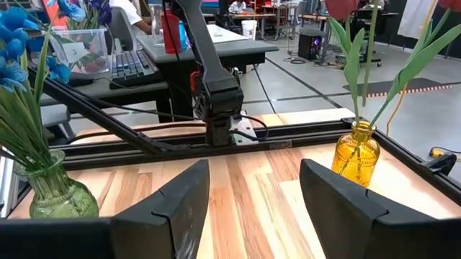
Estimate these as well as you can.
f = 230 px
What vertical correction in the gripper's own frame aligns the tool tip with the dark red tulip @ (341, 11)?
Go 93 mm up.
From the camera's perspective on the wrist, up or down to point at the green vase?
Down, toward the green vase.
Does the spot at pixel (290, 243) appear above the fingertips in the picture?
No.
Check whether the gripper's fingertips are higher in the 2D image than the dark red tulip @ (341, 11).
No.
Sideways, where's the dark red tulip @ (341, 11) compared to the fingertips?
122 mm right, approximately.
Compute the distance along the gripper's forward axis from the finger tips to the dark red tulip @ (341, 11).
222 mm along the approach axis.
